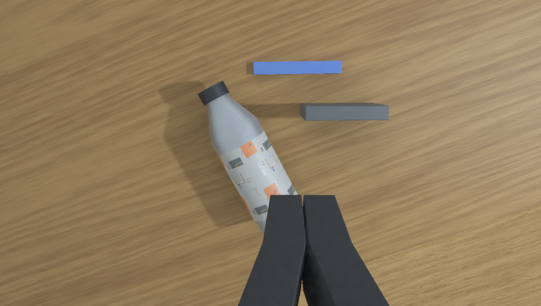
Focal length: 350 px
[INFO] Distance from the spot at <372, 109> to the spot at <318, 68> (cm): 8
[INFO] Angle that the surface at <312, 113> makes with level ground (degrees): 0
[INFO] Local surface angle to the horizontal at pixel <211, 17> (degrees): 0
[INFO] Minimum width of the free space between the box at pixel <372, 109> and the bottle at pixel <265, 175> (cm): 4
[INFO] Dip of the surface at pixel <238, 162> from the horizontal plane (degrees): 17
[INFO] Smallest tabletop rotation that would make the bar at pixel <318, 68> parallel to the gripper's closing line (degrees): 1
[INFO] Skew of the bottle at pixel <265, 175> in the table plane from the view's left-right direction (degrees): 62
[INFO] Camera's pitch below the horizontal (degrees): 79
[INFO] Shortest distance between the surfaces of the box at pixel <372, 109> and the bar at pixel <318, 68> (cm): 3
